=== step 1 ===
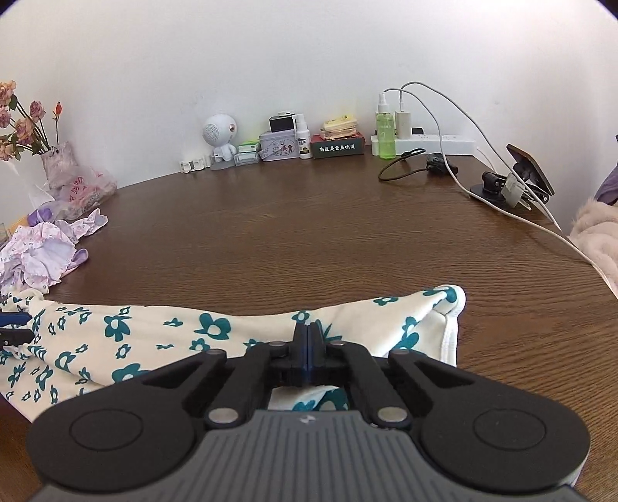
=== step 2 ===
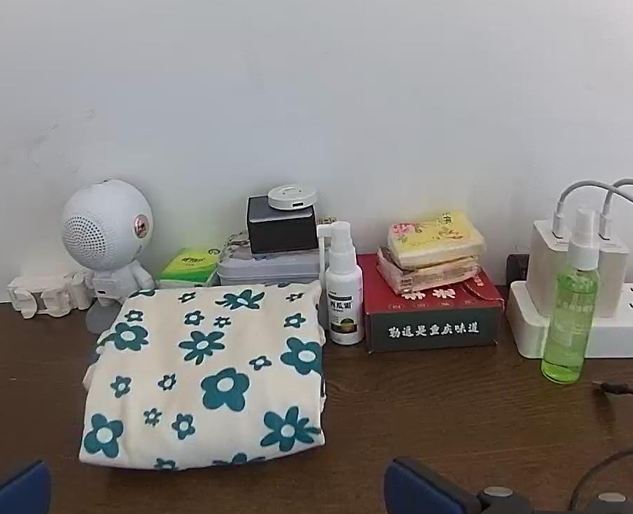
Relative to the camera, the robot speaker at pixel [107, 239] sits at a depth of 418 millimeters.
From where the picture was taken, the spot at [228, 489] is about 284 millimeters away.
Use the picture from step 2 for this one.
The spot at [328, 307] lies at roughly 401 millimeters from the camera.
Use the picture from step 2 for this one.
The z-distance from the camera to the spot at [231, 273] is 417 millimeters.
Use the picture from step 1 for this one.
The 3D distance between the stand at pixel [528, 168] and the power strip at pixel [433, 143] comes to 235 millimeters.
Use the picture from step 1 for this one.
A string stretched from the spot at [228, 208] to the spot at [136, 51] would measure 644 millimeters.
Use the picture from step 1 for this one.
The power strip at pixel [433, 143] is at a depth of 492 millimeters.
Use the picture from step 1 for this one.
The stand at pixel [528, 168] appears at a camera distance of 288 millimeters.
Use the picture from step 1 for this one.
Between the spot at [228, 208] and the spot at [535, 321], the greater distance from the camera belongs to the spot at [228, 208].
